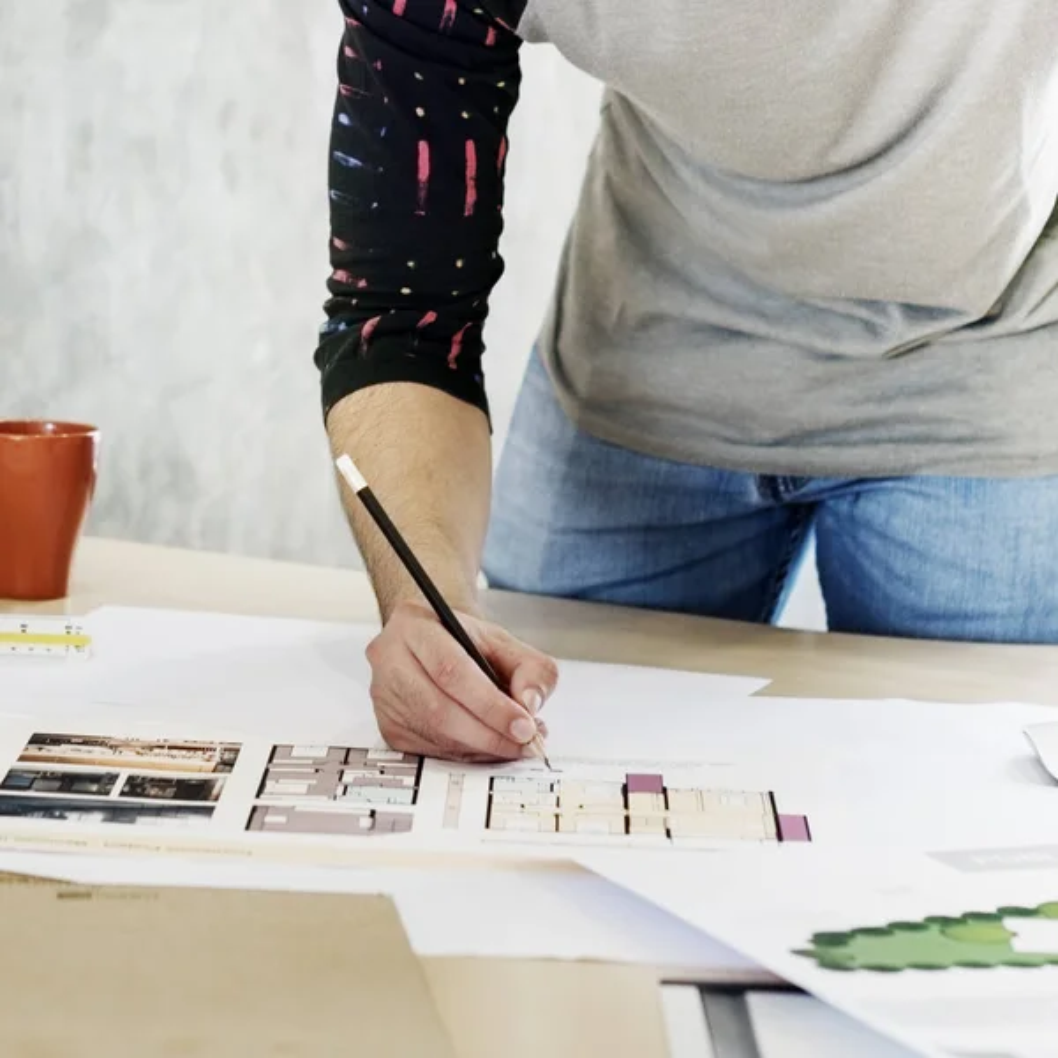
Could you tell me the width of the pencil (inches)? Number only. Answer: 0.2
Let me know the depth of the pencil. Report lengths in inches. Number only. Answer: 42.8
